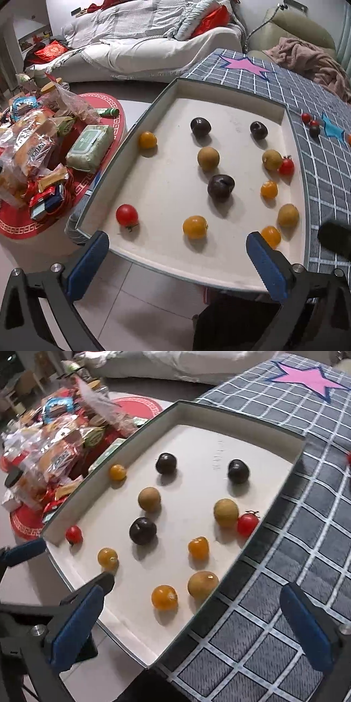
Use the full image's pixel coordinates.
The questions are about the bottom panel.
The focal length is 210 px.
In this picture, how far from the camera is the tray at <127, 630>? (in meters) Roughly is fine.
Somewhere near 0.18m.
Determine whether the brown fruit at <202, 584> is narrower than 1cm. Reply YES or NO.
NO
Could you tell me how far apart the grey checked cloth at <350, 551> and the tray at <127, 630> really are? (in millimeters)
About 238mm.
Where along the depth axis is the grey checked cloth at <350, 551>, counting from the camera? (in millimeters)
About 171mm.
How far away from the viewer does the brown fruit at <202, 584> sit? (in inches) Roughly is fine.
Approximately 7in.
